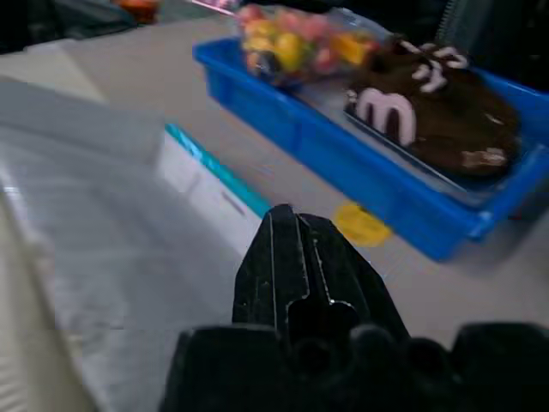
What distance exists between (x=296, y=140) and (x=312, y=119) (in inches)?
1.44

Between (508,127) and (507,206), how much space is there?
0.092 meters

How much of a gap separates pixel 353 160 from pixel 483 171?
0.334 ft

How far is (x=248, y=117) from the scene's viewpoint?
0.370m

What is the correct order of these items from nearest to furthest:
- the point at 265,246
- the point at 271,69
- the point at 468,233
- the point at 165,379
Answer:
the point at 265,246, the point at 165,379, the point at 468,233, the point at 271,69

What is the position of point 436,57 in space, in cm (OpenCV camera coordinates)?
(14.7, -13.1, 29.6)

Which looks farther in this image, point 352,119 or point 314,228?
point 352,119

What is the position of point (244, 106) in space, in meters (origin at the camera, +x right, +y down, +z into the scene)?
(-0.027, -0.106, 0.364)

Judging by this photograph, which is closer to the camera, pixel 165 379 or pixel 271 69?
pixel 165 379

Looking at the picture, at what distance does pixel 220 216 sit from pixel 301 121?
119 mm

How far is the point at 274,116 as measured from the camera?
0.330 metres

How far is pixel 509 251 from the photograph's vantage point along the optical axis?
10.39 inches

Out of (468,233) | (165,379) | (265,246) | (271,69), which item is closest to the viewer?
(265,246)

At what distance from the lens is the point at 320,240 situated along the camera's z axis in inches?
3.06

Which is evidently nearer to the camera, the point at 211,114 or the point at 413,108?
the point at 413,108

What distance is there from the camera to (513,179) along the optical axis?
0.843 ft

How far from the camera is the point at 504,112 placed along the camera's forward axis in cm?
29.3

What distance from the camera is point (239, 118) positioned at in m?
0.389

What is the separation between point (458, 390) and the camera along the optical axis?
0.166ft

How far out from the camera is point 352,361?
0.186 ft

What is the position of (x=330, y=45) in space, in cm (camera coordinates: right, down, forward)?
(6.4, -16.9, 35.4)

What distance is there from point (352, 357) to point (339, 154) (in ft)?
0.789
